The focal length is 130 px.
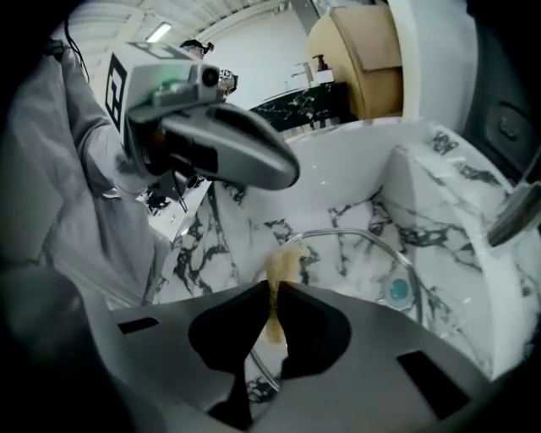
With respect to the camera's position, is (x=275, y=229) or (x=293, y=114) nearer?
(x=275, y=229)

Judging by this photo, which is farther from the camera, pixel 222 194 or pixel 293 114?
pixel 293 114

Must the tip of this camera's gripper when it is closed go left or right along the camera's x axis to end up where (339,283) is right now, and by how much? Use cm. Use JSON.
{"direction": "right", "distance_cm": 12.1}

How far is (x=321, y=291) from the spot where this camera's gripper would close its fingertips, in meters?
0.049

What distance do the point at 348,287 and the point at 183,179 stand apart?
282 mm

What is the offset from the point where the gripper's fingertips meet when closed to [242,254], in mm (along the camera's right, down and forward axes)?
(-58, 23, 148)

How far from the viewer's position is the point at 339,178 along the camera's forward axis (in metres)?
0.224

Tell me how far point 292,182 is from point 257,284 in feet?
0.292

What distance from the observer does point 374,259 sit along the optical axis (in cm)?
19.2

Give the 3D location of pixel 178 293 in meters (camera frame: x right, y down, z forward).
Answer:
(-0.107, 0.084, 0.112)

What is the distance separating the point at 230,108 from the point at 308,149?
0.130m

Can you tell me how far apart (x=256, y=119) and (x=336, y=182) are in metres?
0.191

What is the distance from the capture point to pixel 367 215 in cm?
24.6

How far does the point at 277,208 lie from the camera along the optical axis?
29.3 centimetres

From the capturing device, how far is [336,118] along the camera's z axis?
485 millimetres

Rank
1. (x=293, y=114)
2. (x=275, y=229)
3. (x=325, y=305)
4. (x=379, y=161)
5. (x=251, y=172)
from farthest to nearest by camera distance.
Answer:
(x=293, y=114), (x=275, y=229), (x=379, y=161), (x=251, y=172), (x=325, y=305)

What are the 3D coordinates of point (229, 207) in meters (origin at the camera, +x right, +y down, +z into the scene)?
(-0.088, -0.022, 0.248)

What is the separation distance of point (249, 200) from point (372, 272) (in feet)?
0.910

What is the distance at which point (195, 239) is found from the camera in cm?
15.3

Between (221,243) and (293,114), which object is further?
(293,114)

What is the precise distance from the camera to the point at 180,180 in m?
0.114

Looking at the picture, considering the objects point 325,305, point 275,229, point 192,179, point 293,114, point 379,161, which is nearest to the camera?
point 325,305

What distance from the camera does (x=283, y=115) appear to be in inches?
19.34

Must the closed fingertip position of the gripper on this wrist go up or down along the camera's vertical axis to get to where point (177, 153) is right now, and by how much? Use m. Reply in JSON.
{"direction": "up", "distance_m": 0.101}

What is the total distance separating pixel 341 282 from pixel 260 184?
0.696 feet

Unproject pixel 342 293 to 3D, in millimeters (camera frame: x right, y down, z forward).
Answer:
(117, 126, 182)

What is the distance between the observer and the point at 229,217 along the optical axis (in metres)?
0.241
